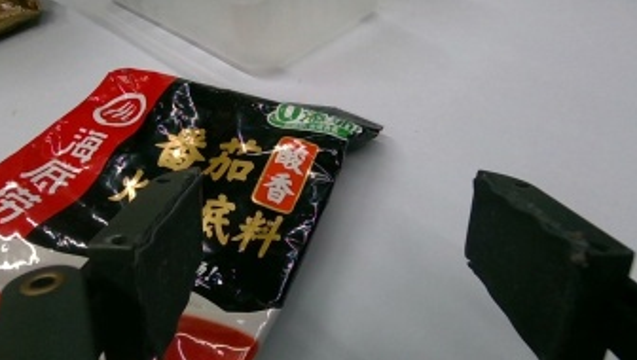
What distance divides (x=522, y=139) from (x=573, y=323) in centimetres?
16.8

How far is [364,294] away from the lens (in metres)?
0.163

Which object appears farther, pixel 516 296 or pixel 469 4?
pixel 469 4

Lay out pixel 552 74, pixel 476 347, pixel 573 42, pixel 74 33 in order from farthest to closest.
pixel 74 33 > pixel 573 42 > pixel 552 74 > pixel 476 347

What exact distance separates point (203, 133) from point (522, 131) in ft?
0.538

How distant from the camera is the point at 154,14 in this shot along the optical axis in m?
0.299

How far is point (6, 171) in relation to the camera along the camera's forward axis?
0.168 m

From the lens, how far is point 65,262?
0.146 m

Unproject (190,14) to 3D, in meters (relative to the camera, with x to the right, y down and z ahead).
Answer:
(-0.084, -0.108, 0.260)

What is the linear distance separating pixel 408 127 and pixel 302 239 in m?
0.105

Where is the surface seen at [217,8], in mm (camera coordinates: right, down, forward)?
(-59, -100, 233)

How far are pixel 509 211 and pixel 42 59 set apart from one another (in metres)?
0.332

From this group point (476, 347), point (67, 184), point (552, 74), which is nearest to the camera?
point (476, 347)

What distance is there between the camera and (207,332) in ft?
0.419

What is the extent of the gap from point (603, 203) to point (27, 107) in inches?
12.71

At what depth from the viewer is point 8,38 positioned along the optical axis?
0.313 metres

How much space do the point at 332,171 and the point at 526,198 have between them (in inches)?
3.63

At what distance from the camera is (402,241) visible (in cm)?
17.8

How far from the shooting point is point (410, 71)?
26.3cm

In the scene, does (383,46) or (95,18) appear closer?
(383,46)

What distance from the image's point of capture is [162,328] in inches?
2.82

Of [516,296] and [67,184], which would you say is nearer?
[516,296]

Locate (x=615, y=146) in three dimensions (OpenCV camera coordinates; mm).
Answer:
(148, -17, 213)
